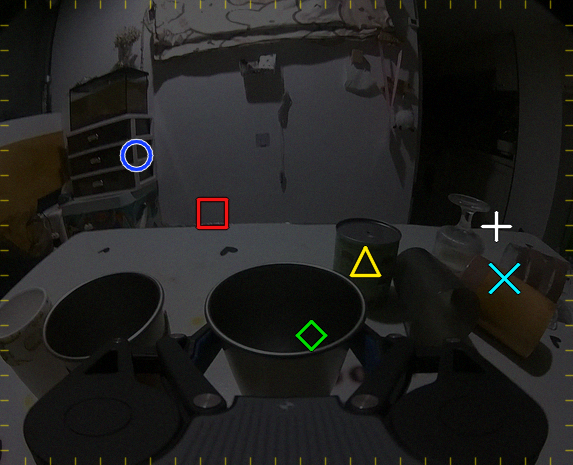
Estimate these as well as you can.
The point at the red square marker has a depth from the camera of 1096 mm.
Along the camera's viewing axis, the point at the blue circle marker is 800 mm out.
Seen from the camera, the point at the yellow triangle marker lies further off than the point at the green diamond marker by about 85 mm.
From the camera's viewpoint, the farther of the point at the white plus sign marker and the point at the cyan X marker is the point at the white plus sign marker.
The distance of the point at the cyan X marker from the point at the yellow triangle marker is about 155 mm.
